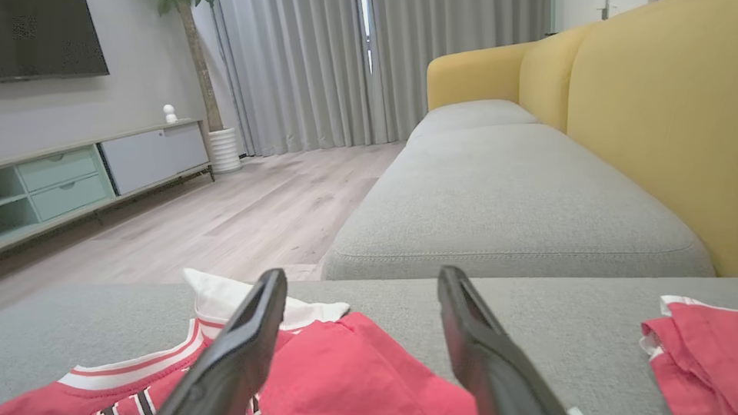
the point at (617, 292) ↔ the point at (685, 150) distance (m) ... 0.43
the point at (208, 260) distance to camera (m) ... 1.51
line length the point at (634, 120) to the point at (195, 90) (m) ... 3.42
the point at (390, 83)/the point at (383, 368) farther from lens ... point at (390, 83)
